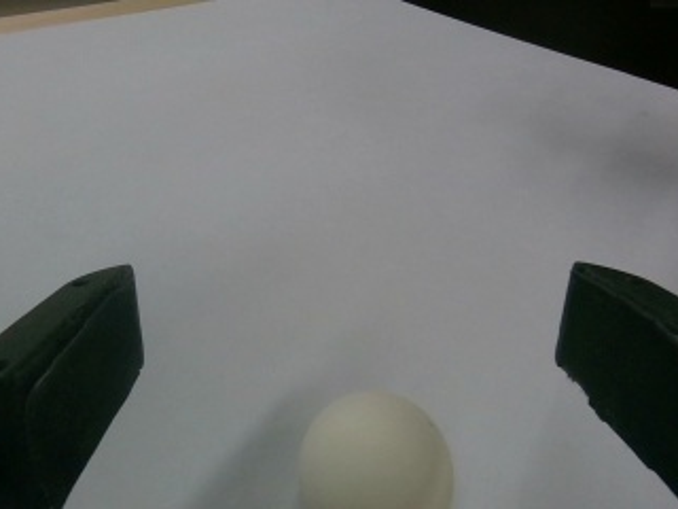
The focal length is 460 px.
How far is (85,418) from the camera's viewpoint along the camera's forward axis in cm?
6.6

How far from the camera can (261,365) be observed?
0.540 ft

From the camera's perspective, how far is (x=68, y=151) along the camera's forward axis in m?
0.236

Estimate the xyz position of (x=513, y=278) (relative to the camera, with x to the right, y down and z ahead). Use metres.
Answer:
(0.081, 0.011, 0.222)

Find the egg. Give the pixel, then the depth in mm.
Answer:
(373, 450), 113 mm

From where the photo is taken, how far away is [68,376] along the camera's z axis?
6.2cm

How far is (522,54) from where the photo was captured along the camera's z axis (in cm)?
46.6

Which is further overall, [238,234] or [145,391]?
[238,234]

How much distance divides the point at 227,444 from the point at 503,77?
386 mm

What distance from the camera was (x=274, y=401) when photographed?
0.509 feet

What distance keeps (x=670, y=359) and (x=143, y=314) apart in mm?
159

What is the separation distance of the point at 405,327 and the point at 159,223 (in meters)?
0.120

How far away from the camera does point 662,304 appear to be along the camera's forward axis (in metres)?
0.080

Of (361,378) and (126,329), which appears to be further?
(361,378)

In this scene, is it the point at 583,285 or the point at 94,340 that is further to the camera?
the point at 583,285

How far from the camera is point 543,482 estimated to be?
15.3 centimetres

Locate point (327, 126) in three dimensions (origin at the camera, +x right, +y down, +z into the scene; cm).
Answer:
(-0.8, -8.3, 29.9)

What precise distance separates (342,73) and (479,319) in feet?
0.802
